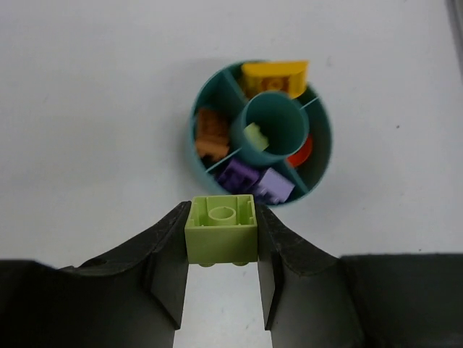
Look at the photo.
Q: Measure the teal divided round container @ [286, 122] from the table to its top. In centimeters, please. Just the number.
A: 11.9
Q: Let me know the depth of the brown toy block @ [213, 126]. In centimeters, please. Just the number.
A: 30.5
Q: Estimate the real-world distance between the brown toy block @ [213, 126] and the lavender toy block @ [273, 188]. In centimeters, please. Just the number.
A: 9.4
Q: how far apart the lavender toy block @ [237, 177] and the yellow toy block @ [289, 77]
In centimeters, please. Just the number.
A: 10.7
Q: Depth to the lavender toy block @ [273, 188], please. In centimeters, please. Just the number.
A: 27.3
